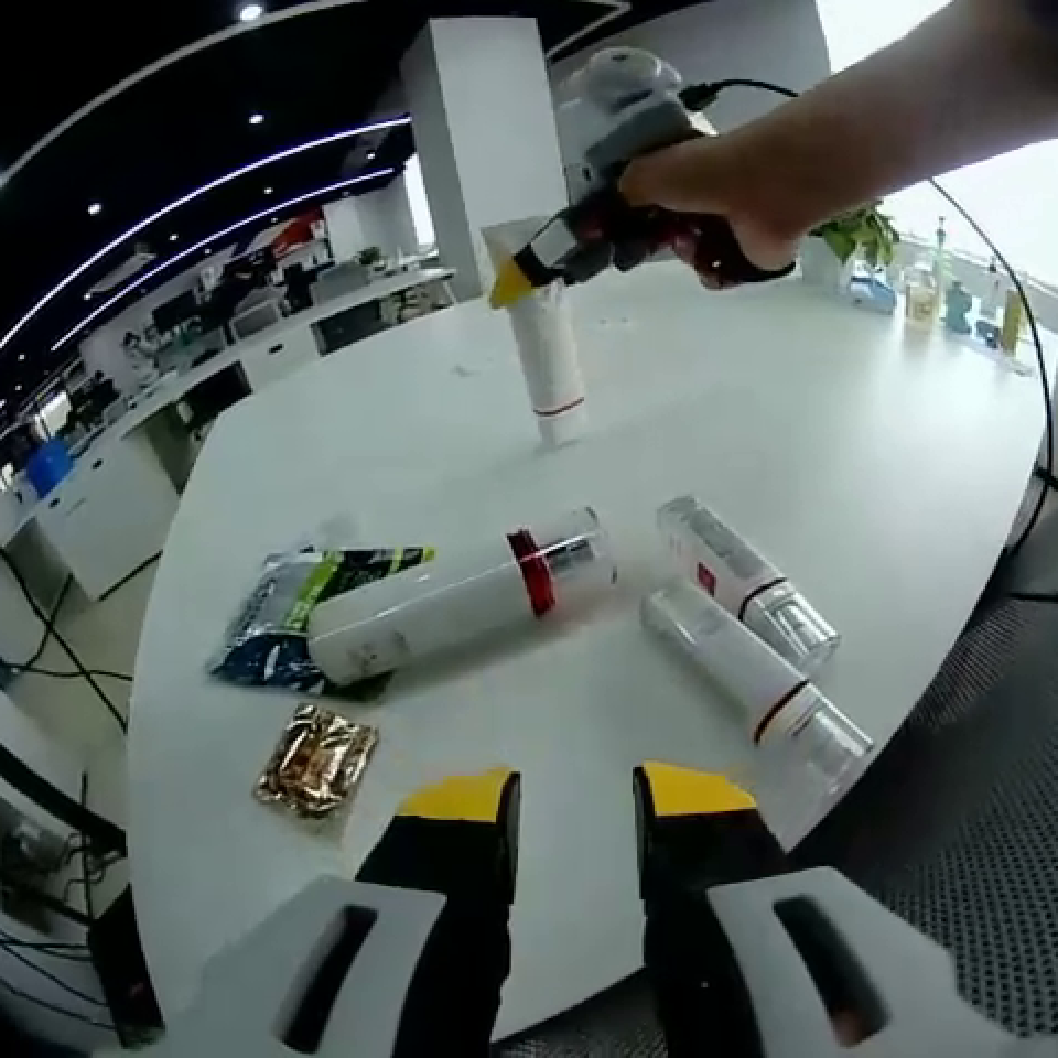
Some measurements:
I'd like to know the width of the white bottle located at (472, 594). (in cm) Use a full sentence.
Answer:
The breadth of the white bottle located at (472, 594) is about 5.0 centimetres.
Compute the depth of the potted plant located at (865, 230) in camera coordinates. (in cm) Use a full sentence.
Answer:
From where the picture was taken, the potted plant located at (865, 230) is about 66.9 centimetres away.
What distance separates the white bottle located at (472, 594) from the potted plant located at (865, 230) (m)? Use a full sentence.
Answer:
The distance of the white bottle located at (472, 594) from the potted plant located at (865, 230) is about 1.095 metres.
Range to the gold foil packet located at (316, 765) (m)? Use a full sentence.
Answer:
Looking through the camera, the gold foil packet located at (316, 765) is about 0.192 metres away.
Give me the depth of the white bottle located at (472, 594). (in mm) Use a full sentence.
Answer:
The white bottle located at (472, 594) has a depth from the camera of 226 millimetres.
